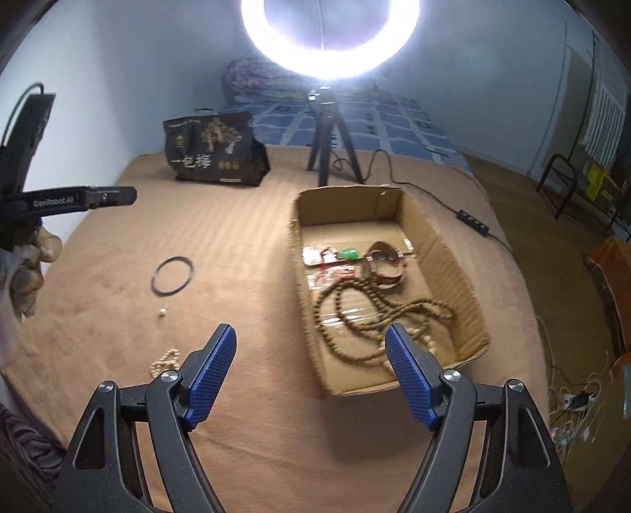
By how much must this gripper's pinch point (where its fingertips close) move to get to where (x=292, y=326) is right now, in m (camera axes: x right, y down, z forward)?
(-0.021, 0.034, 0.133)

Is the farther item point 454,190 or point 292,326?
point 454,190

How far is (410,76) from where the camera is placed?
3.526 ft

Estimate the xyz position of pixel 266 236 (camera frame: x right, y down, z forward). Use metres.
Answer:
(-0.066, -0.038, 0.354)

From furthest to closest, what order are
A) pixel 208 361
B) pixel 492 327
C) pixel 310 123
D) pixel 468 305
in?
pixel 310 123, pixel 492 327, pixel 468 305, pixel 208 361

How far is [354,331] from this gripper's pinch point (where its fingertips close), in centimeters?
13.5

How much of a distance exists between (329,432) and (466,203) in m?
0.479

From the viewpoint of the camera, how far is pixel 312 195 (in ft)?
1.062

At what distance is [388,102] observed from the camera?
1.025m

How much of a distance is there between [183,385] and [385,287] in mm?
259

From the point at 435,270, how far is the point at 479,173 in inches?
56.96

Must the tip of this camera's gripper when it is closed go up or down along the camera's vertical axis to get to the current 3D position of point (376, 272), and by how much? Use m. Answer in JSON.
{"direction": "up", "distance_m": 0.025}

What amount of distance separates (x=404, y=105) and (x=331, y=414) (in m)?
1.338

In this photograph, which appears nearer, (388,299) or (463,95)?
(388,299)

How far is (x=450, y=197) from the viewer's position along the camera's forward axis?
429mm

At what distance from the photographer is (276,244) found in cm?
34.3

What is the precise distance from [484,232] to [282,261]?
0.354 m

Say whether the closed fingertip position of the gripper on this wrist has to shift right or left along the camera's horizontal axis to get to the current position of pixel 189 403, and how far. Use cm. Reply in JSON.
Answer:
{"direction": "left", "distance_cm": 4.2}

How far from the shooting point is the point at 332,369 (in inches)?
8.87

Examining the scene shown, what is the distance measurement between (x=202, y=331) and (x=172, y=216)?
0.832 feet

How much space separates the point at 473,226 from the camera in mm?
365

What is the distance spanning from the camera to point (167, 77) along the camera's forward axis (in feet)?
1.816

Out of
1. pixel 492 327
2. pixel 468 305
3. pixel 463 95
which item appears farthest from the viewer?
pixel 463 95

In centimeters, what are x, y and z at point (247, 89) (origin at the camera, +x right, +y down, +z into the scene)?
(-29.8, -81.2, 90.3)

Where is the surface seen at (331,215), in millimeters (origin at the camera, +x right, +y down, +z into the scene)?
(30, -69, 352)

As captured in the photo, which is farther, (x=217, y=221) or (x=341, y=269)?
(x=217, y=221)

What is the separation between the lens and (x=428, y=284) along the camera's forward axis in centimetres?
28.7
